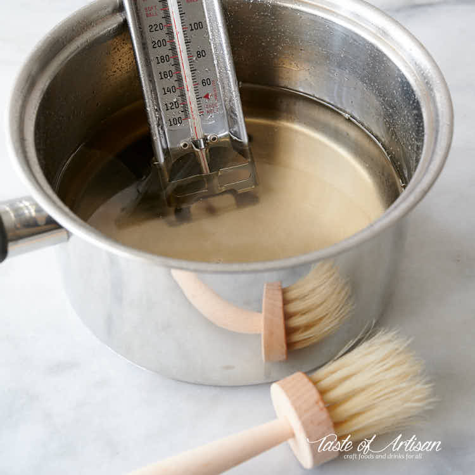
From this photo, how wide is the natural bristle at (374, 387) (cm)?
Best guess: 4.1 cm.

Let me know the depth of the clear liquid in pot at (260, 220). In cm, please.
The camera is 50.7 cm from the clear liquid in pot at (260, 220).

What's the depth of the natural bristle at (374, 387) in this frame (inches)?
Around 16.6 in.

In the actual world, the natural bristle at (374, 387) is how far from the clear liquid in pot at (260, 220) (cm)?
About 11.9 cm, straight-line.

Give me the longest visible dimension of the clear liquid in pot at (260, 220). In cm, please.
Around 16.8 cm long.

